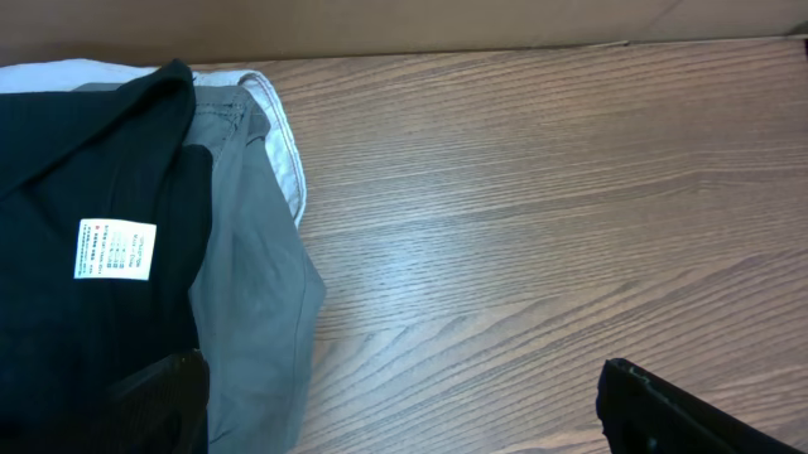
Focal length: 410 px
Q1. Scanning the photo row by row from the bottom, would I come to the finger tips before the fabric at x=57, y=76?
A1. yes

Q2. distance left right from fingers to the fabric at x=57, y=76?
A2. 235 mm to the left

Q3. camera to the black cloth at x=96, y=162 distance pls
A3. 198 mm

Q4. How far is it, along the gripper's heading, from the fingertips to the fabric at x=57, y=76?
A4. 220 mm

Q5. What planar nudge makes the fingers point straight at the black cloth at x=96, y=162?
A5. 150 mm to the left / 14 mm up

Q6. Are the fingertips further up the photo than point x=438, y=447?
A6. yes

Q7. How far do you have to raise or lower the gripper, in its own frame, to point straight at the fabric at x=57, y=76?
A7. 44 mm up

